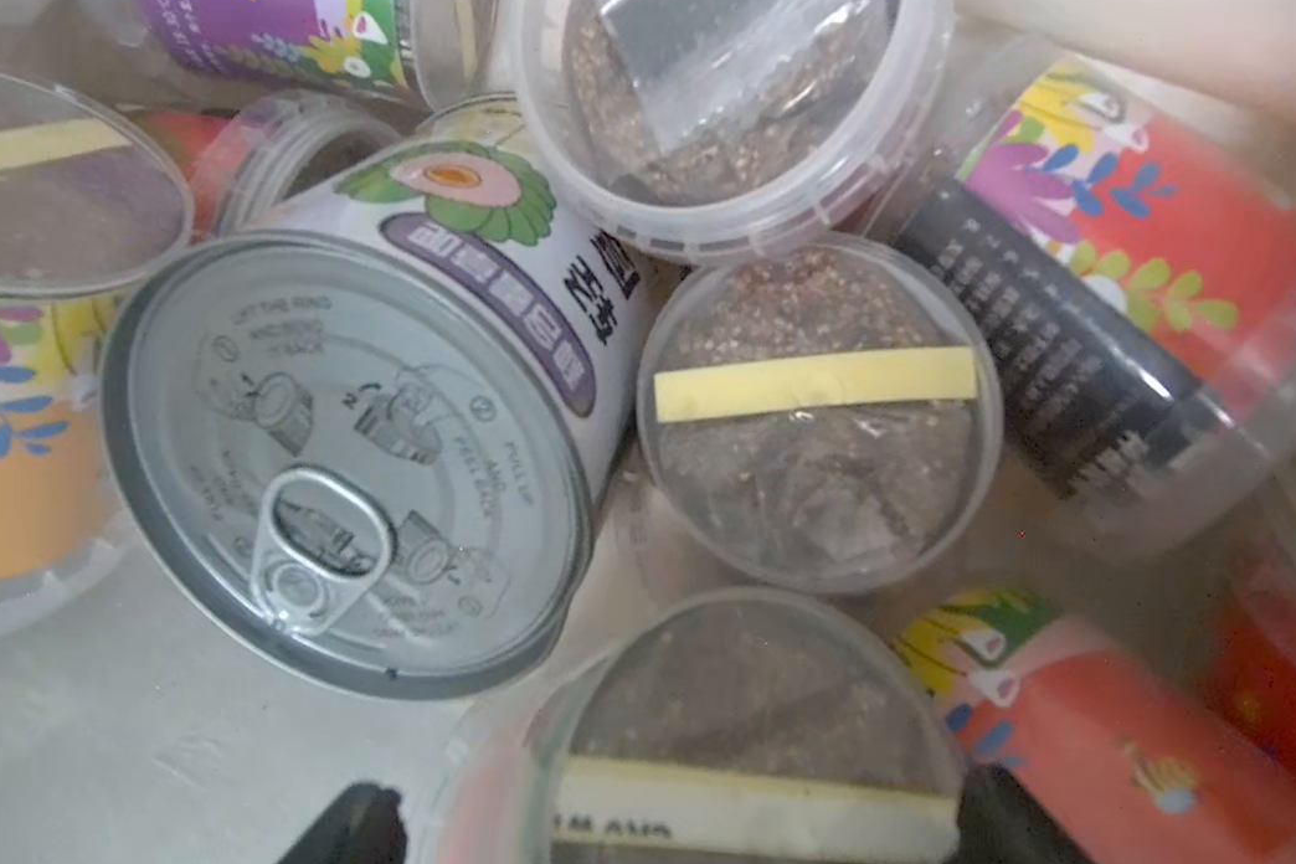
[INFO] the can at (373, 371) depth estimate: 129 millimeters
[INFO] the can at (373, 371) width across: 93 millimeters
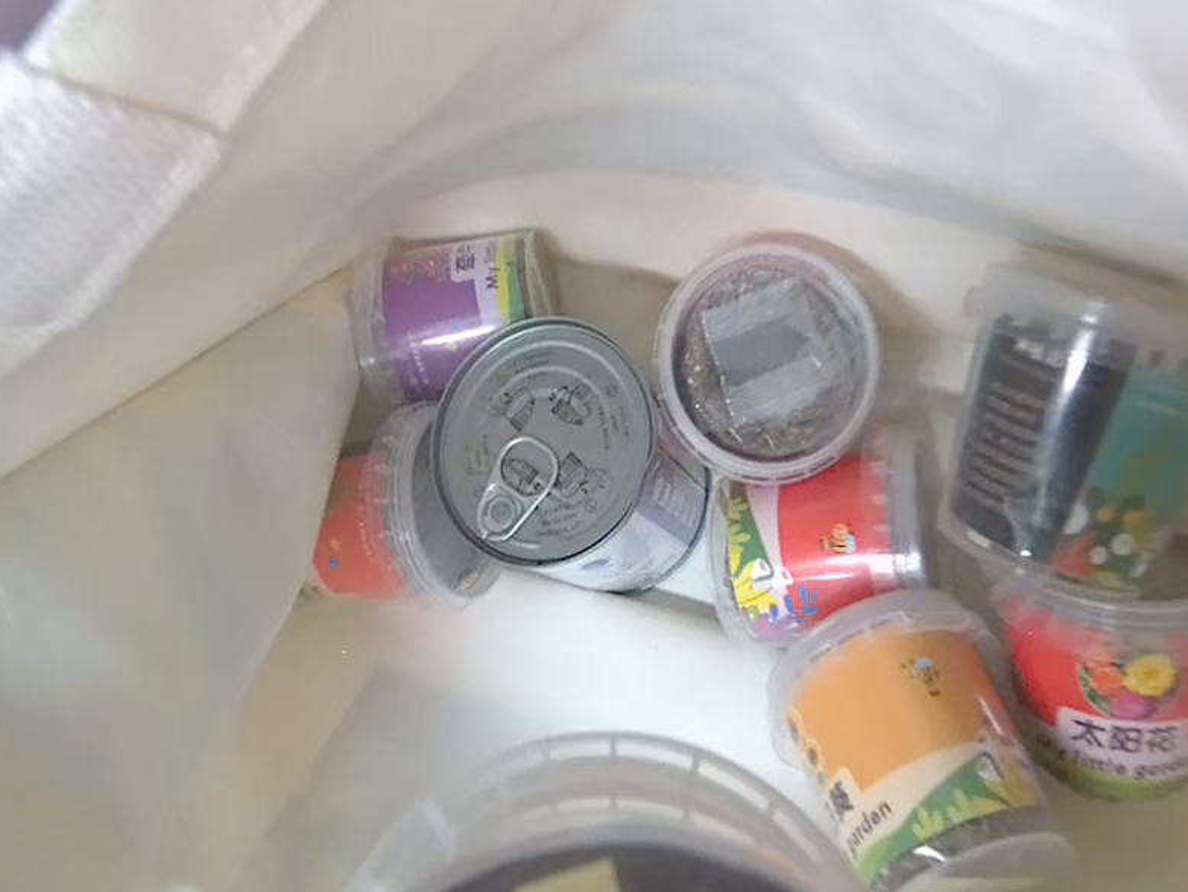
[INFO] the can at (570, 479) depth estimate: 318 millimeters
